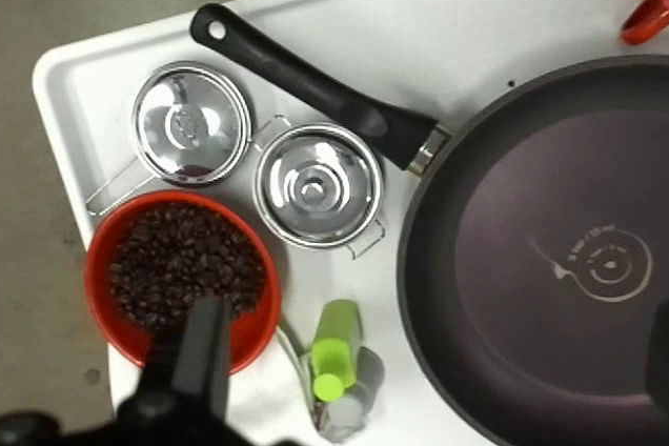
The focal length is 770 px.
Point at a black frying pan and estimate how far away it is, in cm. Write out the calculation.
Position in the image: (647, 182)
Opposite edges: (503, 445), (545, 75)
Apparent size = √((545 − 503)² + (445 − 75)²) = 372 px
Real size ≈ 27.7 cm
Depth = focal length × real size / apparent size = 770 × 27.7 / 372 = 57.3 cm
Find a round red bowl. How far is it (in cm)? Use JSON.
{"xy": [254, 324], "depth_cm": 64.4}
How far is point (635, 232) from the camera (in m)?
0.583
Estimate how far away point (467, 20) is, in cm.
56.2
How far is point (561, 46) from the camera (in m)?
0.554
